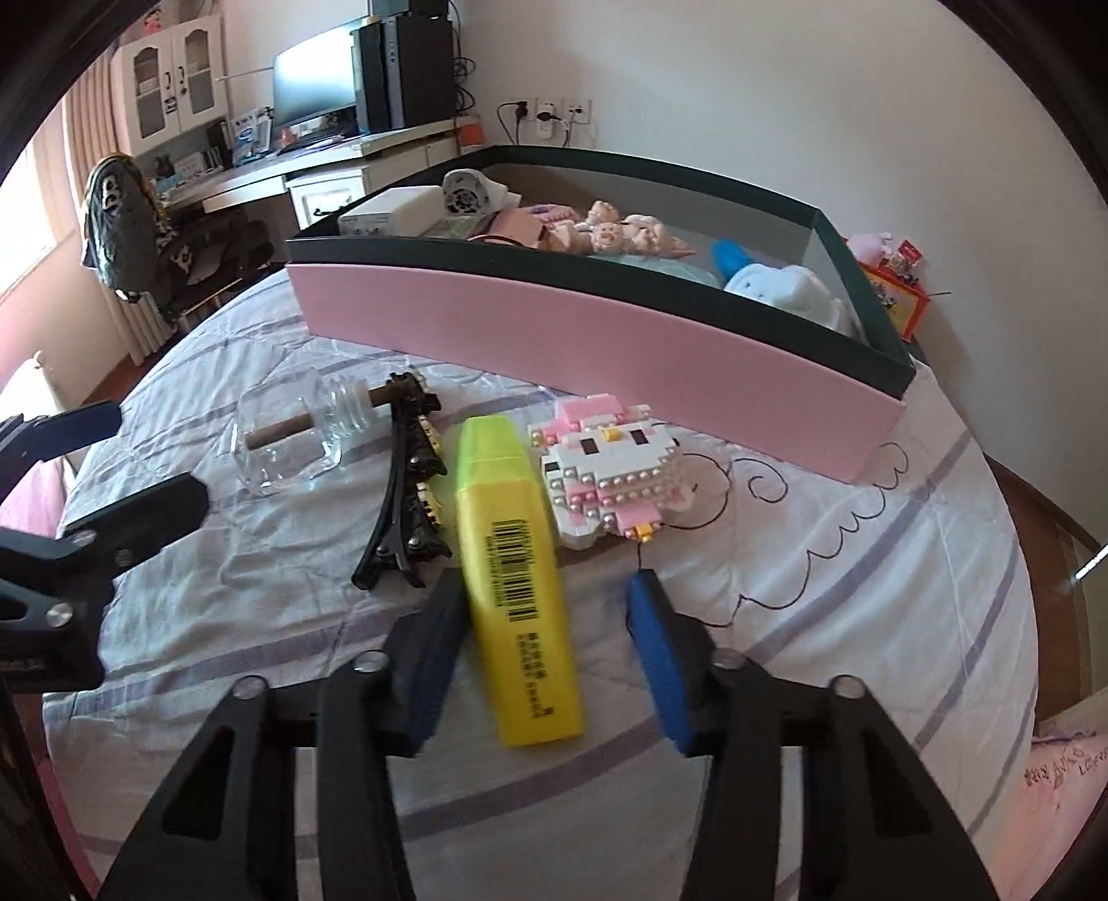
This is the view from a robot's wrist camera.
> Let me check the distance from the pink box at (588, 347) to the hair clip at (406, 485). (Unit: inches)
~3.1 in
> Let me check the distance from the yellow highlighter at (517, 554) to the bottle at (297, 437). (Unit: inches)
~4.0 in
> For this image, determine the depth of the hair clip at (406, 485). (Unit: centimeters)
Around 13.1 cm.
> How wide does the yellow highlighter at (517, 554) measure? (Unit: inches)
About 1.0 in.
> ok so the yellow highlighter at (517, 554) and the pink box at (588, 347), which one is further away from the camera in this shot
The pink box, I'd say.
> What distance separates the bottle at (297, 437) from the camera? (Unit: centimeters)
The bottle at (297, 437) sits about 14.5 cm away.
